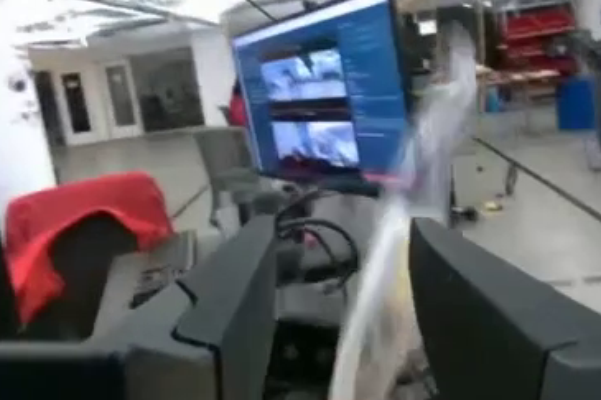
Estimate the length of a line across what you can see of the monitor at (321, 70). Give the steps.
Physical size ≈ 37.9 cm
Edge pixels: (310, 11), (342, 179)
Apparent size = √((342 − 310)² + (179 − 11)²) = 171 px
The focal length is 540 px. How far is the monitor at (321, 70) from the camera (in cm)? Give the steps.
Distance = focal length × physical size / apparent size = 540 × 37.9 / 171 = 119.7 cm
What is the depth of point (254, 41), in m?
1.414
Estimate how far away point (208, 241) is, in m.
1.623
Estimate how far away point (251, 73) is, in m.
1.478
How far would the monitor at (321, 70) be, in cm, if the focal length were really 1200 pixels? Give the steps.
Distance = focal length × physical size / apparent size = 1200 × 37.9 / 171 = 266.0 cm
